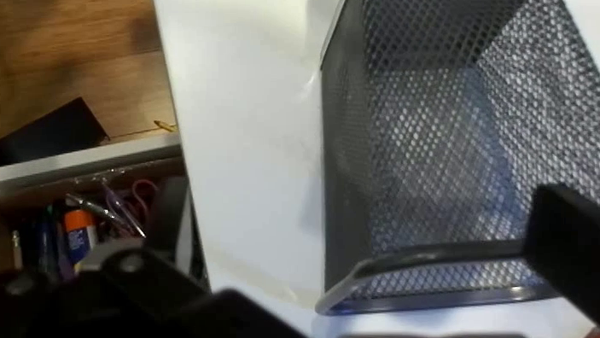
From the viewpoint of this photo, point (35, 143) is 88.1 cm away.
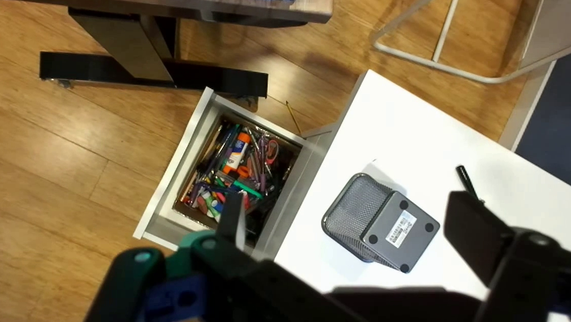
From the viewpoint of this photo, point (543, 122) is 129.9 cm away.
